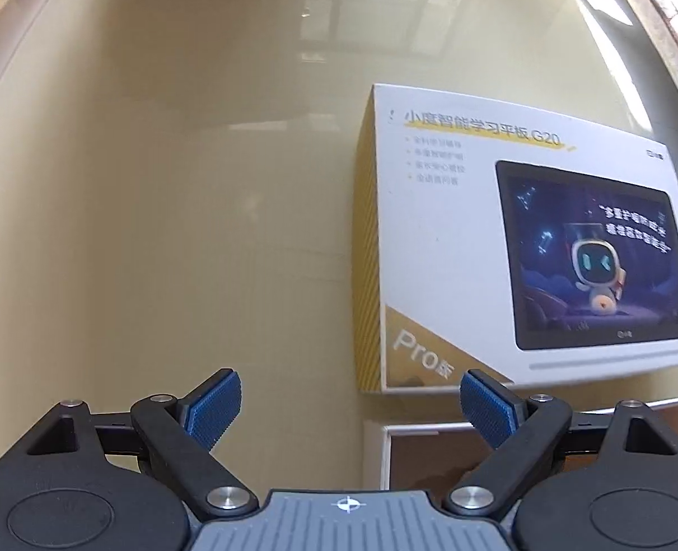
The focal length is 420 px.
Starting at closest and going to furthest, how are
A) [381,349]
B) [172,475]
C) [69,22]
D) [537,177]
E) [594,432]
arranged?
[172,475], [594,432], [381,349], [537,177], [69,22]

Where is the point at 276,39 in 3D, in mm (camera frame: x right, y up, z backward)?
(-57, 207, -324)

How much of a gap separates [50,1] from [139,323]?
43.0 cm

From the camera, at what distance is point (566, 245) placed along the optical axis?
0.214 meters

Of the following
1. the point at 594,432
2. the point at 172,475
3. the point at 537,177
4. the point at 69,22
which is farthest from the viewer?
the point at 69,22

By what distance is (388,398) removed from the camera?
252 mm

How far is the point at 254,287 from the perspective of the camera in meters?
0.265

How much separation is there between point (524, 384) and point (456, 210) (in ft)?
0.317

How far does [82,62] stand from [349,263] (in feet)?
1.050

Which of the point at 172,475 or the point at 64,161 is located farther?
the point at 64,161

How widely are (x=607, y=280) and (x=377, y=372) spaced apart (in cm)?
14.8

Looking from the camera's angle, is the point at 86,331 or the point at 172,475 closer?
the point at 172,475

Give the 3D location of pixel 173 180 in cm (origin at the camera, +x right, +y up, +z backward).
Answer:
(-12.0, 6.8, -28.0)

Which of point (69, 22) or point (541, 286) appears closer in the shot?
point (541, 286)

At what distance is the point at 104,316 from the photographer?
9.82 inches

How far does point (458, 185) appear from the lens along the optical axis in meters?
0.217

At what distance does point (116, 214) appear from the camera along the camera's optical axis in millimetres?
269

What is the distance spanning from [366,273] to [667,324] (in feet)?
0.659

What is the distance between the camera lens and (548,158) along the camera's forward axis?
22.9 cm

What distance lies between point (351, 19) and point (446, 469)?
380 millimetres

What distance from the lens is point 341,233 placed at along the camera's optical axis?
28.0 cm

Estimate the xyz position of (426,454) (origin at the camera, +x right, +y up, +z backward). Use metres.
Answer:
(0.053, -0.110, -0.237)

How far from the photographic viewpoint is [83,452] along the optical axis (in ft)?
0.207
